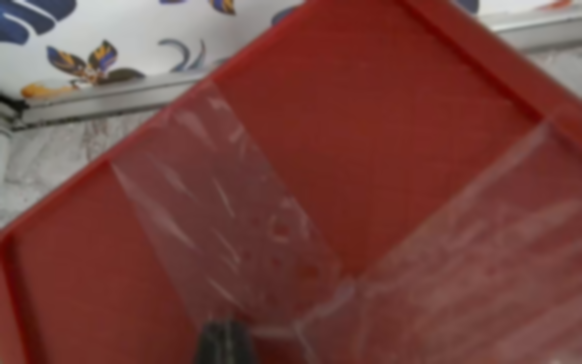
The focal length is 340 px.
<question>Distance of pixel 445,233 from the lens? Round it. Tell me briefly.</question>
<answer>Around 4 in.</answer>
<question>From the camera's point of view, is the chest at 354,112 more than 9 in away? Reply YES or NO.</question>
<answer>NO</answer>
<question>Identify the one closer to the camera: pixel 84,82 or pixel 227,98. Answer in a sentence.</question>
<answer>The nearer one is pixel 227,98.</answer>
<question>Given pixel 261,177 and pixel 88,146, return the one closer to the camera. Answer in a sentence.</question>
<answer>That's pixel 261,177.</answer>
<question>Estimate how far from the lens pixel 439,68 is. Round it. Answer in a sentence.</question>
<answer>I'd say 5 in.</answer>
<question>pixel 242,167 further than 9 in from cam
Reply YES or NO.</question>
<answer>NO</answer>
